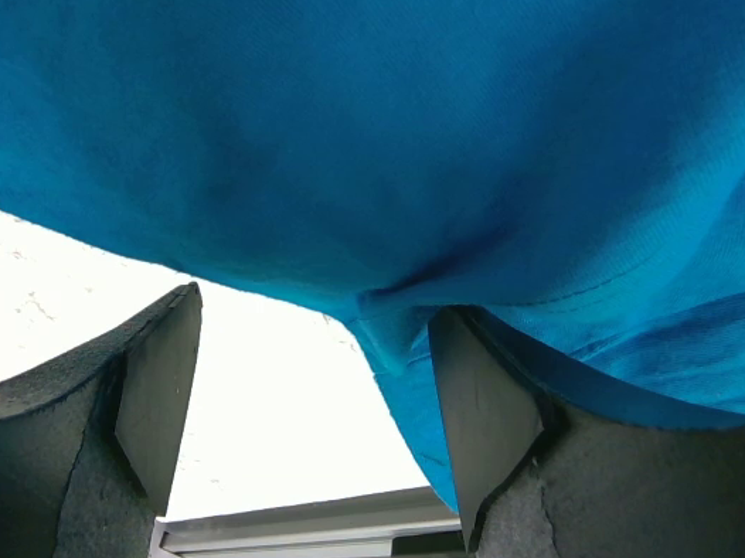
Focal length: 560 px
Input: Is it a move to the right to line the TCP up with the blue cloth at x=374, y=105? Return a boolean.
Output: True
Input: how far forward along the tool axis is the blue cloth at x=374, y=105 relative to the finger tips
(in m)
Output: 0.007
